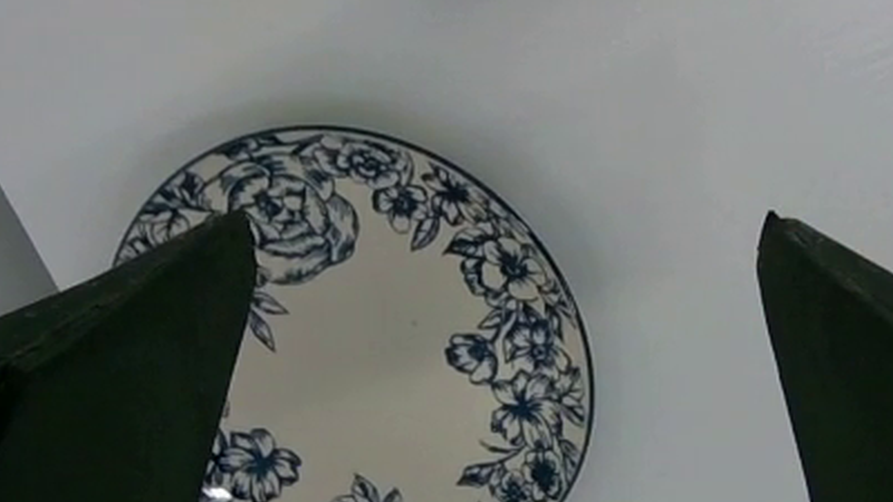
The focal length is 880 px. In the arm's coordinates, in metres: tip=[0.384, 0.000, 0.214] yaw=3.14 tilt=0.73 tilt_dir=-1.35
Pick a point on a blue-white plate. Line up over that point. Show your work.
Blue-white plate: at (402, 371)
Spot straight below the gripper: (621, 90)
Gap right in the picture: about -0.094 m
Gap up in the picture: about -0.125 m
Picture right, in the arm's axes = (cos(yaw), sin(yaw)) = (cos(3.14), sin(3.14)) = (-1.000, 0.002)
Picture up, in the arm's axes = (-sin(yaw), cos(yaw)) = (-0.002, -1.000)
Move = gap right * picture right + gap up * picture up = -0.094 * (-1.000, 0.002) + (-0.125) * (-0.002, -1.000) = (0.094, 0.125) m
Goal = tip + move = (0.384, 0.000) + (0.094, 0.125) = (0.478, 0.125) m
Length of the move = sqrt(0.094^2 + 0.125^2) = 0.156 m
Lined up already (within 0.02 m)? 0.156 >= 0.02, so no
